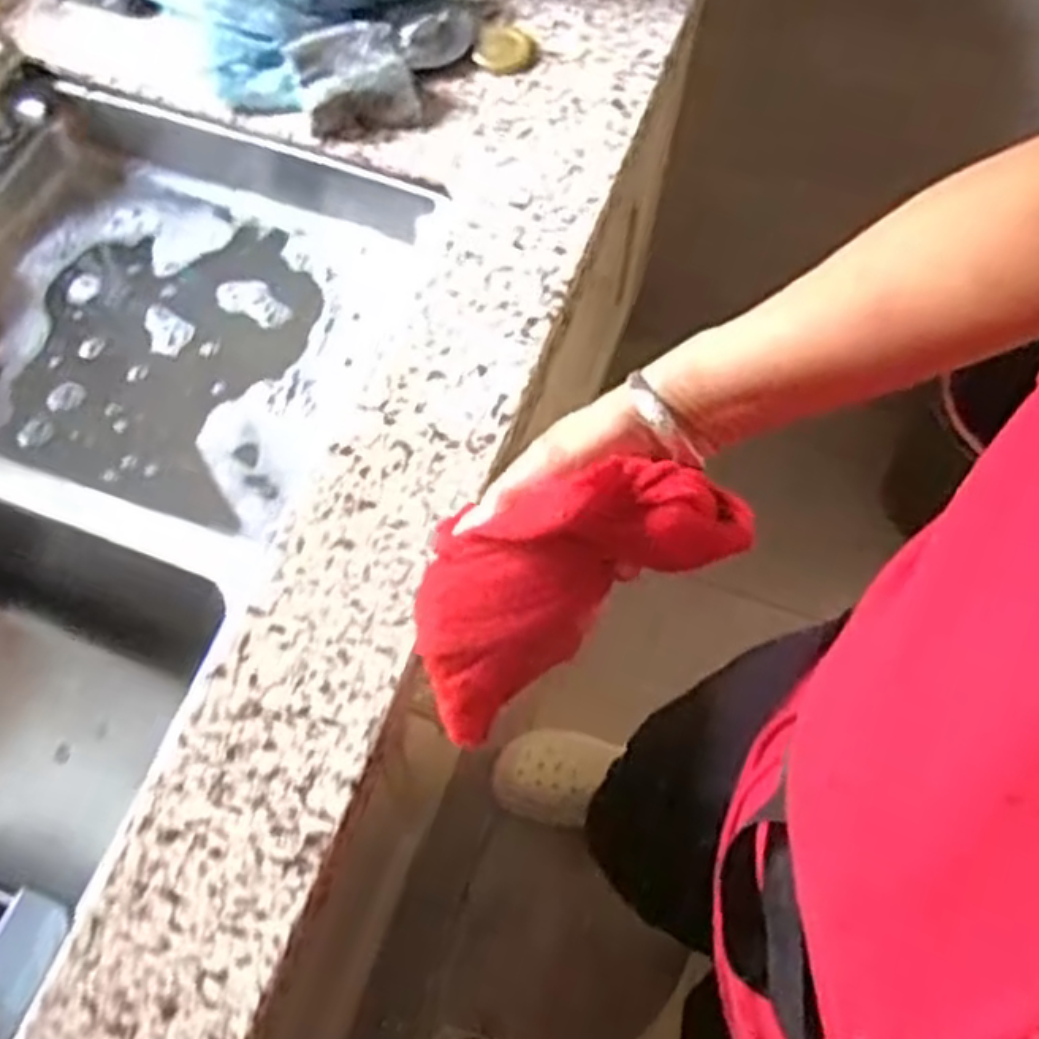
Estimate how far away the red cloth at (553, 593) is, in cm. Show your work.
Opposite edges: (437, 717), (738, 496)
True size ~ 17.8 cm
Apparent size = sqrt((738 - 437)**2 + (717 - 496)**2) = 373 px
Focal length ~ 1020 px
Depth = focal length * true size / apparent size = 1020 * 17.8 / 373 = 48.7 cm
